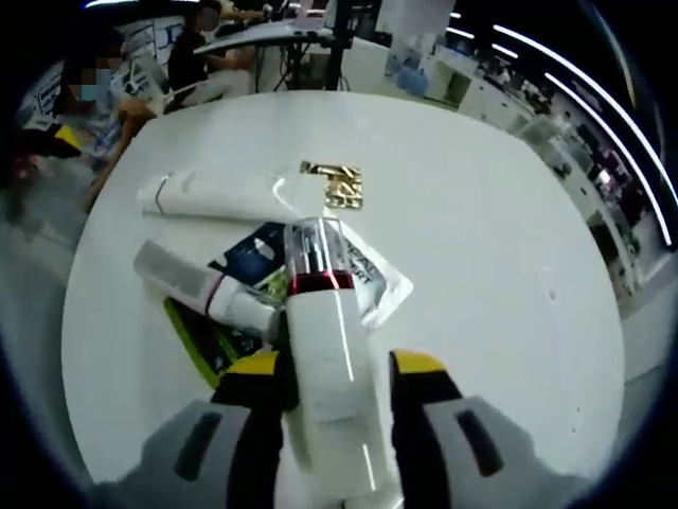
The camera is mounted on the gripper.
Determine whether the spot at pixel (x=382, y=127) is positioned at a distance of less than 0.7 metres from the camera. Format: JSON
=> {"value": true}
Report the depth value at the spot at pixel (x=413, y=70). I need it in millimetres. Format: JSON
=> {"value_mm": 2245}
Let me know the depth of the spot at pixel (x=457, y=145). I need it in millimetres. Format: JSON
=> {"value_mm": 322}
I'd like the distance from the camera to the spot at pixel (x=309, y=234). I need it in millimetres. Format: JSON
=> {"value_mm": 134}
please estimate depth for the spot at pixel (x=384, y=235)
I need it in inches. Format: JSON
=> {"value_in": 7.5}
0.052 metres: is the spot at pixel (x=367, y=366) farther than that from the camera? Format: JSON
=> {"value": true}
